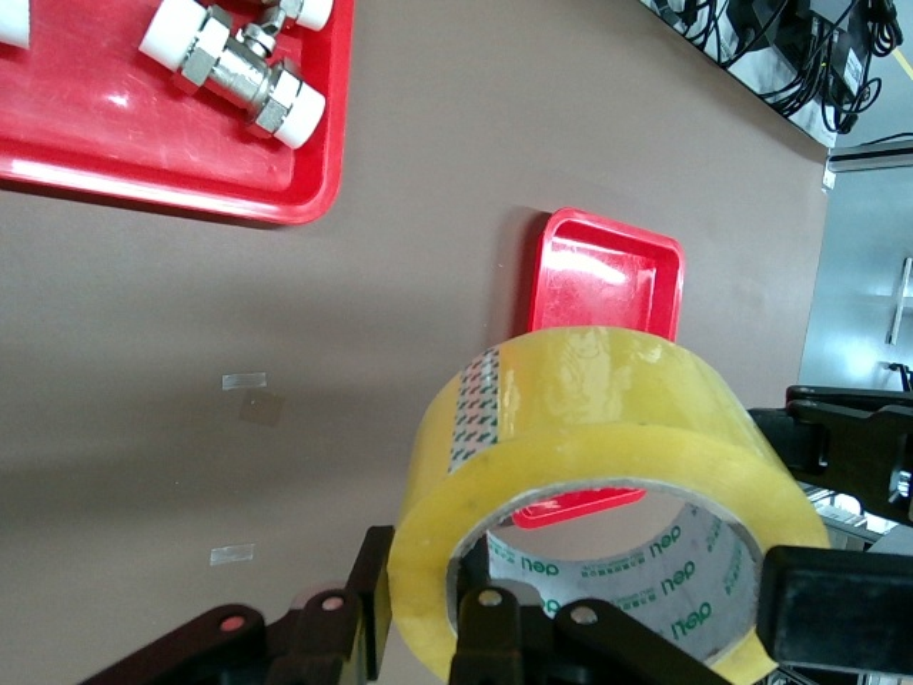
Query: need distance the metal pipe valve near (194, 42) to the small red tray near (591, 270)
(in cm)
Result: 44.6
